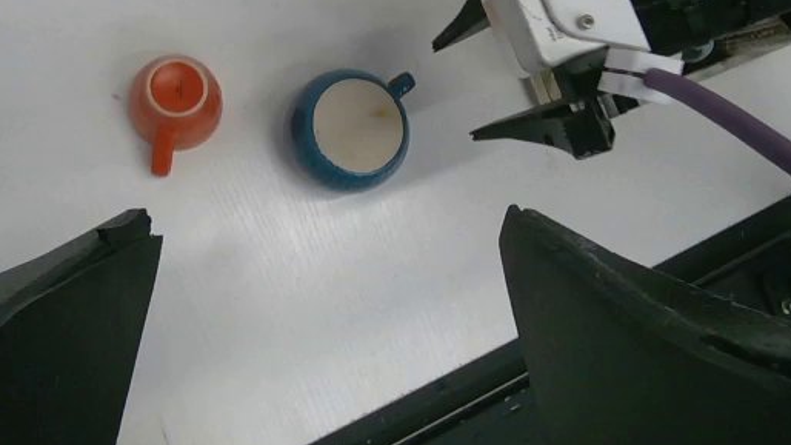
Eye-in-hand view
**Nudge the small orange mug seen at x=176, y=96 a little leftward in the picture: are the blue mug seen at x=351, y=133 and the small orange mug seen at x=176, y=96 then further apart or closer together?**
further apart

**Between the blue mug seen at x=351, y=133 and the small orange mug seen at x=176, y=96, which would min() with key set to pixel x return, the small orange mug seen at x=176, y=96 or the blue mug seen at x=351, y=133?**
the small orange mug

